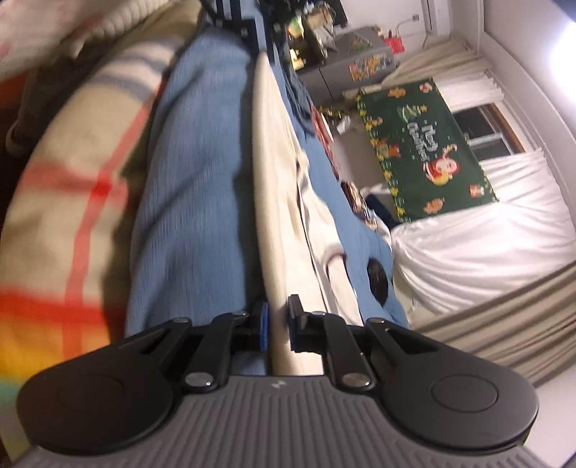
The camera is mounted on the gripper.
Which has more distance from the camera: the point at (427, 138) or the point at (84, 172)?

The point at (427, 138).

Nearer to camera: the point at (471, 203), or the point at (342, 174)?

The point at (471, 203) is closest.

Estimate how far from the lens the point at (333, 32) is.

2.23 metres from the camera.

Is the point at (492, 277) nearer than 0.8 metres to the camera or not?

no

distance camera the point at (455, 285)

Estimated at 1.68 metres.

